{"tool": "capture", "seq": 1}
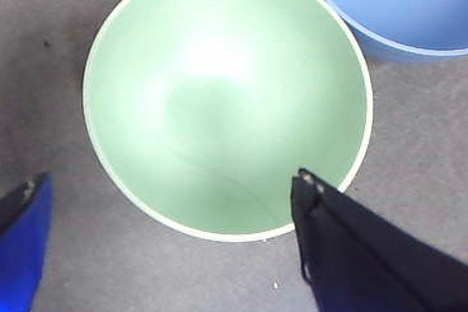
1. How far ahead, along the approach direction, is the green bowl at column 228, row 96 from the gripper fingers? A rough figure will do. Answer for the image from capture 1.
225 millimeters
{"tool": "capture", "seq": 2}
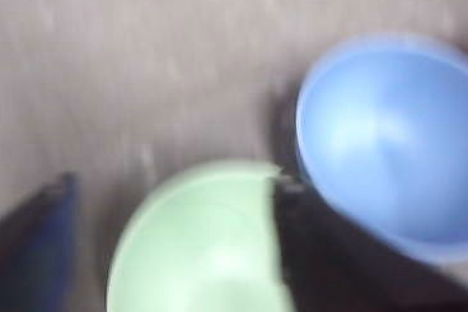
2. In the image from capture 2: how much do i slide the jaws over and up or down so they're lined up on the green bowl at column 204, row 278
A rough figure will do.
Right by 20 millimeters; down by 188 millimeters
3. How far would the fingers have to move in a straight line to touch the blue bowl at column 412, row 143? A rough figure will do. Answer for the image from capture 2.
356 millimeters
